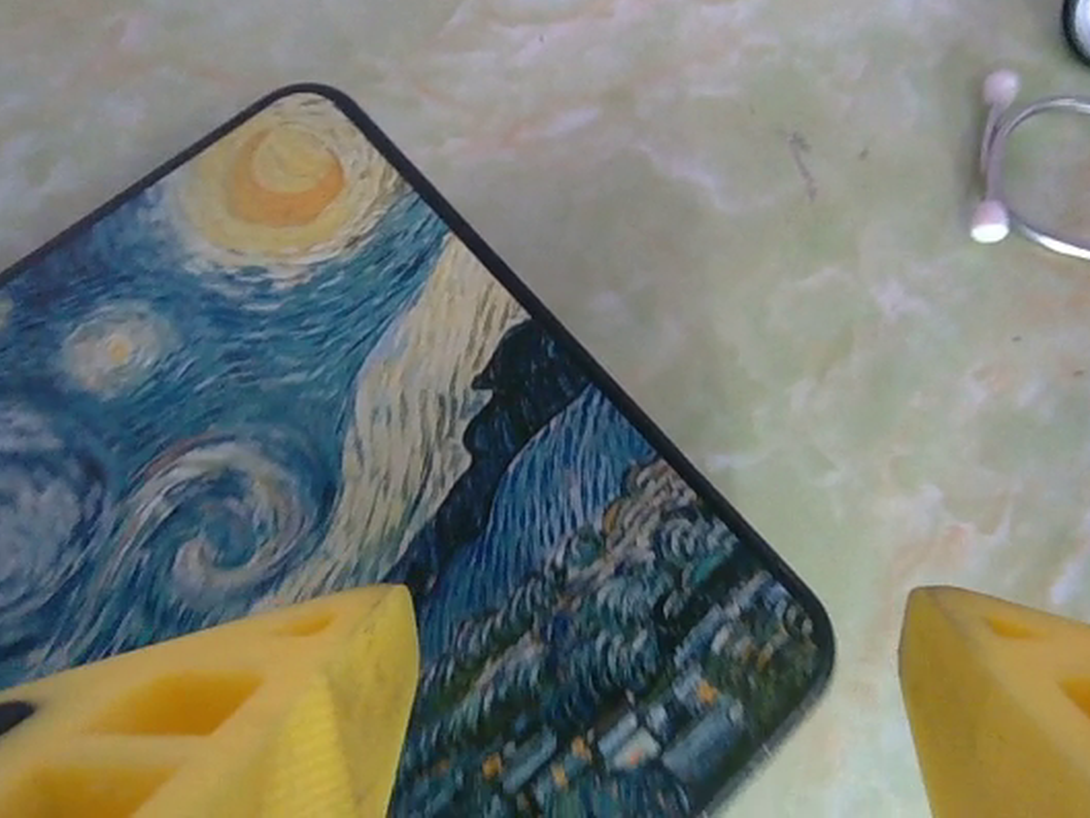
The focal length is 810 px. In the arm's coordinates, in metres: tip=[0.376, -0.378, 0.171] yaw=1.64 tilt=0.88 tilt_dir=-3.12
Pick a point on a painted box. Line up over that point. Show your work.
Painted box: pixel (297, 448)
Going straight down, the gripper lands at: (637, 597)
Gap right in the image: about -0.068 m
Gap up in the image: about 0.027 m
Image right, in the arm's axes = (cos(yaw), sin(yaw)) = (cos(1.64), sin(1.64)) = (-0.069, 0.998)
Image up, in the arm's axes = (-sin(yaw), cos(yaw)) = (-0.998, -0.069)
Move = gap right * image right + gap up * image up = -0.068 * (-0.069, 0.998) + 0.027 * (-0.998, -0.069) = (-0.022, -0.070) m
New position = tip + move = (0.376, -0.378) + (-0.022, -0.070) = (0.354, -0.448) m
Length of the move = sqrt((-0.022)^2 + (-0.070)^2) = 0.073 m
Already lined up (within 0.02 m)? 0.073 >= 0.02, so no
